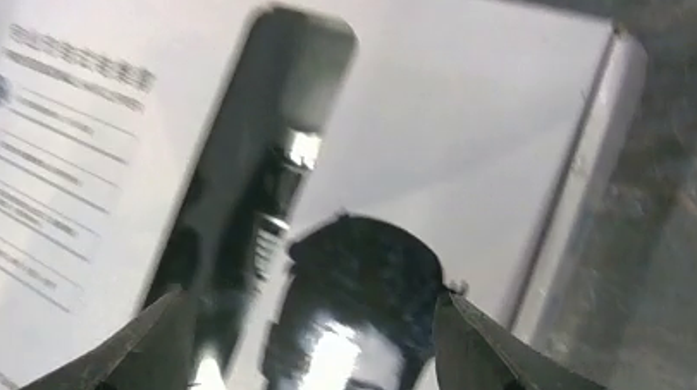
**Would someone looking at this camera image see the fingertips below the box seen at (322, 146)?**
yes

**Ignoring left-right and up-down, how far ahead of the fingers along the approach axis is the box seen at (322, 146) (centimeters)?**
roughly 7.9 centimeters

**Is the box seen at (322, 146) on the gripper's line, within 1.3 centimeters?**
no

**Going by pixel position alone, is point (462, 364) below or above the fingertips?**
below

